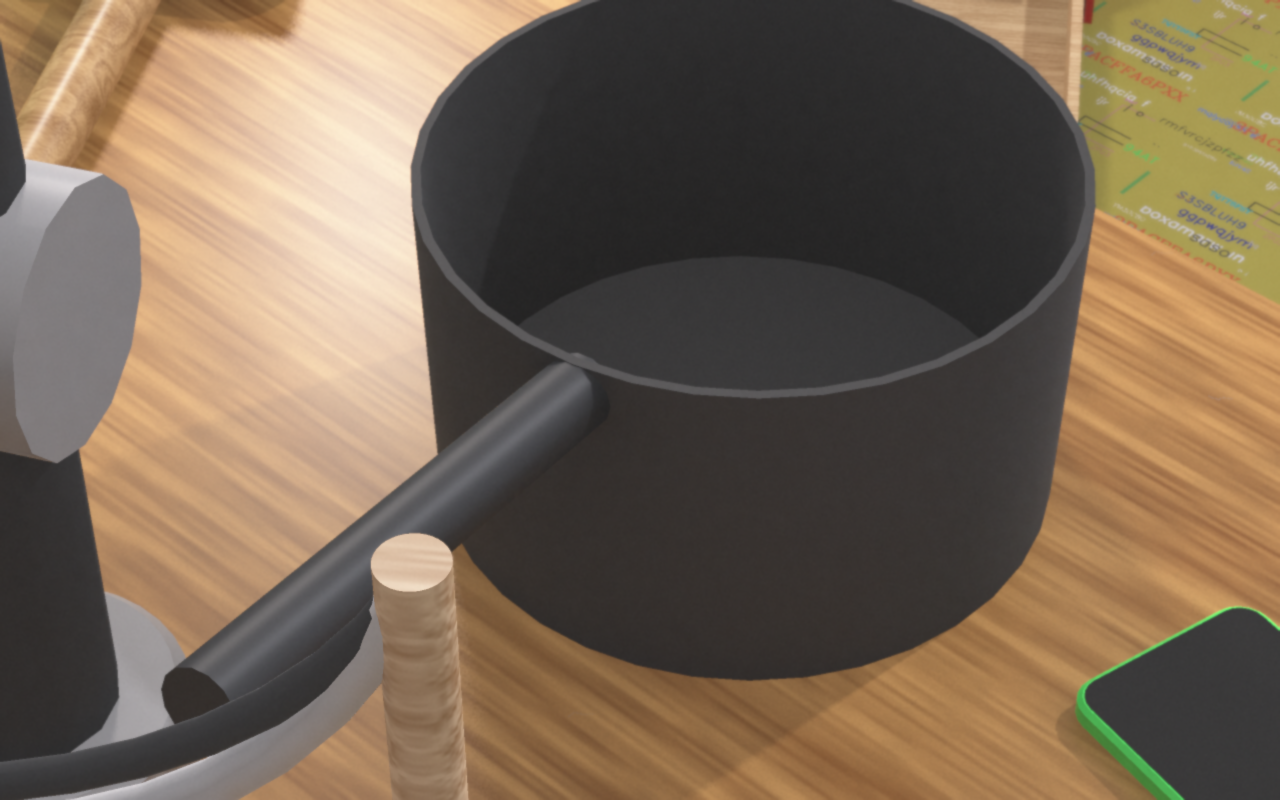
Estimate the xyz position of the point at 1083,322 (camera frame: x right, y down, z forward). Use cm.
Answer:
(14.8, -2.6, 100.5)

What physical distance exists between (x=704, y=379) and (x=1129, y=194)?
123.4 centimetres

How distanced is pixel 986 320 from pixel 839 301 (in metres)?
0.05

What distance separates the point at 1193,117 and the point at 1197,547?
4.414 feet

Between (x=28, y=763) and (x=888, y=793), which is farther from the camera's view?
(x=888, y=793)

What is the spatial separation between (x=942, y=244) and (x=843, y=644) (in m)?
0.17

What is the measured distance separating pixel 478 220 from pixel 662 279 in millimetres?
89

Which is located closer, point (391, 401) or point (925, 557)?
point (925, 557)

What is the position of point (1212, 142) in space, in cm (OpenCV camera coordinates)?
(41.8, -18.8, 220.4)

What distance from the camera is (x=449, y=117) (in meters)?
0.91

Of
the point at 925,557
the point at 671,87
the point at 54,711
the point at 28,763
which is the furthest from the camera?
the point at 671,87

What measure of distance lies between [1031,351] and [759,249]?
194 millimetres

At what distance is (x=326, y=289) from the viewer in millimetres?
1020

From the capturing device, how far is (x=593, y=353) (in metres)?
0.99

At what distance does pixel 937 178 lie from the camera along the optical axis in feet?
3.20

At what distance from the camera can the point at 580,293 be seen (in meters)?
1.01

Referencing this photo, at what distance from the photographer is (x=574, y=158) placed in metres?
0.98

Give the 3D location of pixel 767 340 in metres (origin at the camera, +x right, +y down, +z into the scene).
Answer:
(0.042, -0.020, 0.993)

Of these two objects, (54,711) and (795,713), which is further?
(795,713)

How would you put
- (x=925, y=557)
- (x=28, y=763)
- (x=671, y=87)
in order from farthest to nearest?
(x=671, y=87) → (x=925, y=557) → (x=28, y=763)

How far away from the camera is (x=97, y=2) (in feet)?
3.61

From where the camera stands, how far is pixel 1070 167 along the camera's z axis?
0.90 metres

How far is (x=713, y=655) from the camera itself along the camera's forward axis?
881mm
